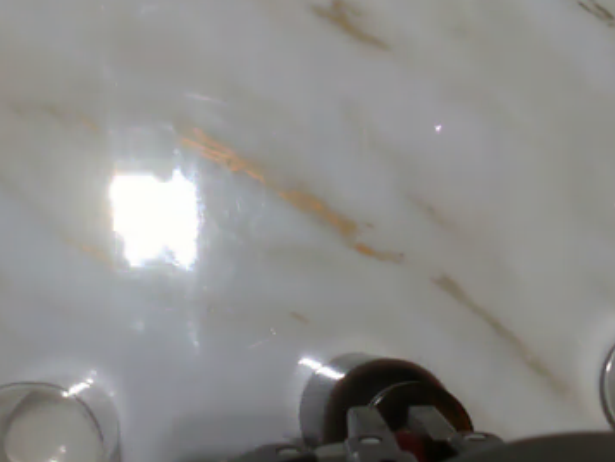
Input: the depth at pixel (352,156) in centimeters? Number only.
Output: 39.4
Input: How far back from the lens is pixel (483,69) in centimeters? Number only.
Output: 41.1
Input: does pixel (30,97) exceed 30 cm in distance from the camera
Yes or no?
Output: yes
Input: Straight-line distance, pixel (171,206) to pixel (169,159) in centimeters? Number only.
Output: 2.3
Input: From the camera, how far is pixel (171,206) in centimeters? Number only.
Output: 37.7
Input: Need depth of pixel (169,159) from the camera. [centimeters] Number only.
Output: 38.0
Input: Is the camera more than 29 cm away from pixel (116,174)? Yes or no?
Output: yes
